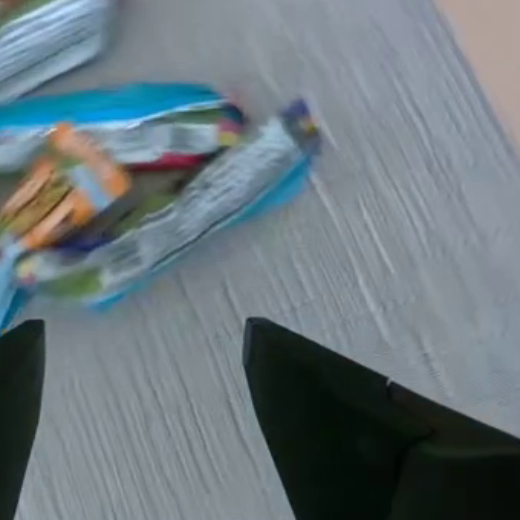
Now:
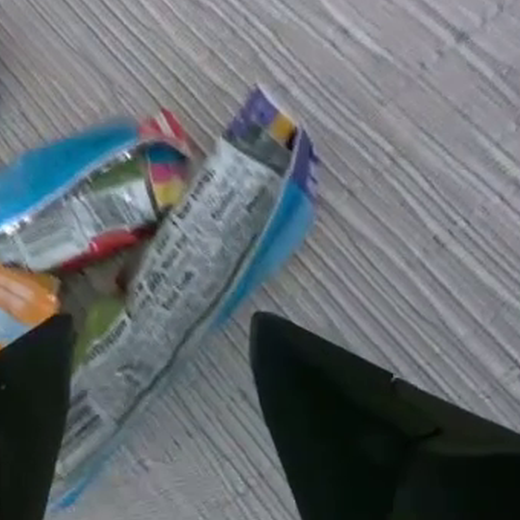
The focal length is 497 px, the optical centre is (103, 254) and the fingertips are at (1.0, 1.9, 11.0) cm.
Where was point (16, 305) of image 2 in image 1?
[102, 177]
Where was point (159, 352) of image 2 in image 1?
[194, 229]
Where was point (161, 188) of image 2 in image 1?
[225, 134]
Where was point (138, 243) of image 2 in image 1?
[196, 163]
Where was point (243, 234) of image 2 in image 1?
[269, 175]
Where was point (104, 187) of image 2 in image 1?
[186, 122]
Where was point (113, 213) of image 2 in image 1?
[187, 140]
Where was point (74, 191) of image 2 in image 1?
[164, 118]
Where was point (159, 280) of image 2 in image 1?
[208, 186]
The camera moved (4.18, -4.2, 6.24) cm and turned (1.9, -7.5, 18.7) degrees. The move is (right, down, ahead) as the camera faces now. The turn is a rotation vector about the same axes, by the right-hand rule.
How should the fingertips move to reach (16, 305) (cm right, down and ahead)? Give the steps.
Match in image 1: (102, 177)
Lens distortion: small
Without the rotation = (102, 177) rotated by (-1.9, 7.5, -18.7) degrees = (144, 187)
Disparity in x = 144 - 16 = 128 px
Pixels from centre = 144 - 103 = 41 px
Depth = (focal length * move right - pixels from centre * move ahead) / disparity = (497 * 4.18 - 41 * 6.24) / 128 = (2077.46 - 255.84) / 128 = 1821.62 / 128 = 14.2 cm
Right of the camera = (x - centre x) * depth / focal length = (16 - 103) * 14.2 / 497 = -2.5 cm
Down from the camera = (y - centre y) * depth / focal length = (305 - 254) * 14.2 / 497 = 1.5 cm
Offset = (right, down, depth) - fingertips = (-2.5, 1.5, 14.2) - (1.0, 1.9, 11.0) = (-3.5, -0.4, 3.2) cm
Is that point where the fingertips would close? no
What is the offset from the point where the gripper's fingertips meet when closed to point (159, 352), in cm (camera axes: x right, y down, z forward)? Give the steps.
Match in image 1: (194, 229)
Lens distortion: small
Without the rotation = (194, 229) rotated by (-1.9, 7.5, -18.7) degrees = (251, 205)
Disparity in y = 205 - 352 = -147 px
Pixels from centre = 205 - 254 = -49 px
Depth = (focal length * move down - pixels from centre * move ahead) / disparity = (497 * (-4.2) - (-49) * 6.24) / (-147) = (-2087.4 - (-305.76)) / (-147) = -1781.64 / (-147) = 12.1 cm
Right of the camera = (x - centre x) * depth / focal length = (159 - 103) * 12.1 / 497 = 1.4 cm
Down from the camera = (y - centre y) * depth / focal length = (352 - 254) * 12.1 / 497 = 2.4 cm
Offset = (right, down, depth) - fingertips = (1.4, 2.4, 12.1) - (1.0, 1.9, 11.0) = (0.4, 0.5, 1.1) cm
Is that point where the fingertips would close? maybe
